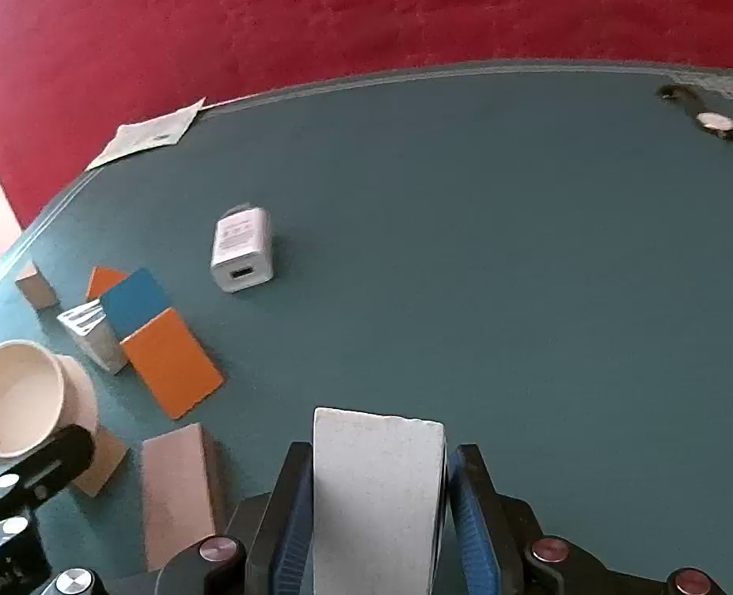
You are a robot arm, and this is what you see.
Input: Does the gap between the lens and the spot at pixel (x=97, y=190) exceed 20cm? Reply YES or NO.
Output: YES.
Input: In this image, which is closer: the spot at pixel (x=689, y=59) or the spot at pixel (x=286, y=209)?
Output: The spot at pixel (x=286, y=209) is closer.
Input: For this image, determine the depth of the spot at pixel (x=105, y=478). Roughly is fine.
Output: Somewhere near 17cm.
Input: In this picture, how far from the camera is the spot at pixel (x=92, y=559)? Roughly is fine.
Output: 15cm or so.
